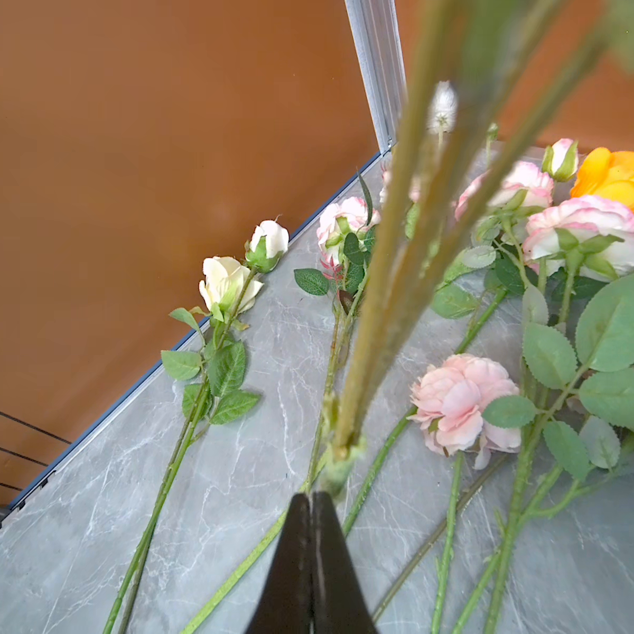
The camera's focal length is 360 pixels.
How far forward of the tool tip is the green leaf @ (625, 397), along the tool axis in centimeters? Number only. 9
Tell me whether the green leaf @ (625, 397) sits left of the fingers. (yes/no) No.
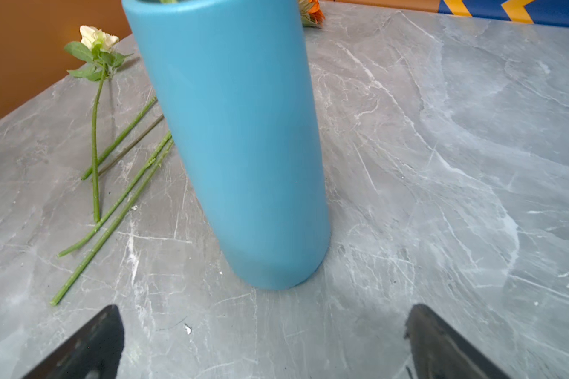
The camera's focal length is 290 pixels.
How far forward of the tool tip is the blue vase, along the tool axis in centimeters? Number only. 5
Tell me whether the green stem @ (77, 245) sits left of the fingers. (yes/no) Yes.
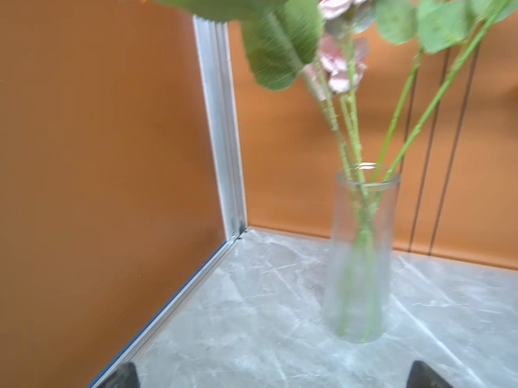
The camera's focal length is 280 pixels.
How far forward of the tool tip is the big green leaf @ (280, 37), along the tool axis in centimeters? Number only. 17
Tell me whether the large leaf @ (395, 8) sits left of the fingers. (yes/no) No.
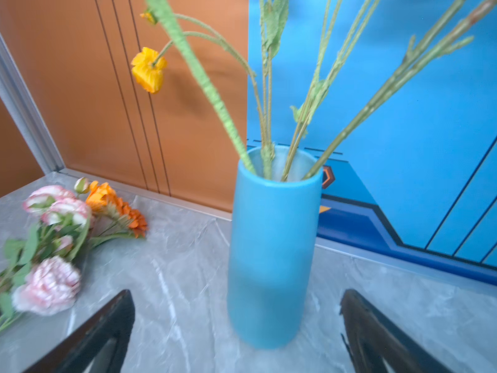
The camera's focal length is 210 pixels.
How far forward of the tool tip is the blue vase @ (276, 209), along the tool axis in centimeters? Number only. 7
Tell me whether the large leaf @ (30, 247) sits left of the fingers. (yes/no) Yes.
